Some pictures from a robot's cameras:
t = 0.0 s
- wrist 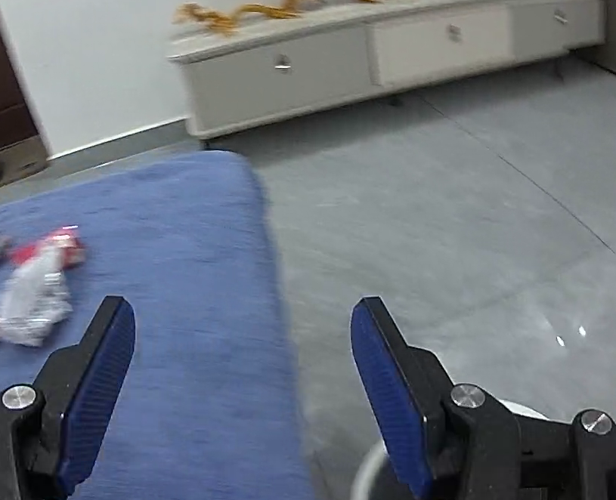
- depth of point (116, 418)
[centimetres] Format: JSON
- {"answer_cm": 28.8}
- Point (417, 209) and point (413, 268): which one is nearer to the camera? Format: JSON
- {"answer": "point (413, 268)"}
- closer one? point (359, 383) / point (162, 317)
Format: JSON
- {"answer": "point (162, 317)"}
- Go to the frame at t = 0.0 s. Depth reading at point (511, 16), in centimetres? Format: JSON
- {"answer_cm": 148.8}
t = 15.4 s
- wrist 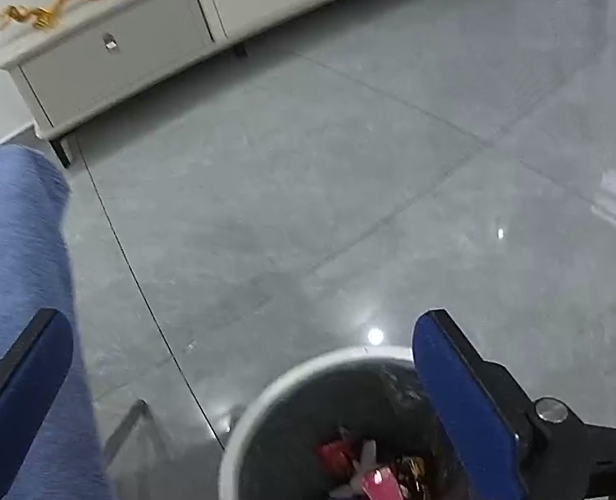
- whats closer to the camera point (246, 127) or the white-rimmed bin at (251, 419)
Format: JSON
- {"answer": "white-rimmed bin at (251, 419)"}
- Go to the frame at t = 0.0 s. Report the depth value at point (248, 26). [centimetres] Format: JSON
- {"answer_cm": 139.7}
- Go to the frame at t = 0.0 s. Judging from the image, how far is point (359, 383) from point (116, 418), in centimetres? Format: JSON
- {"answer_cm": 59.9}
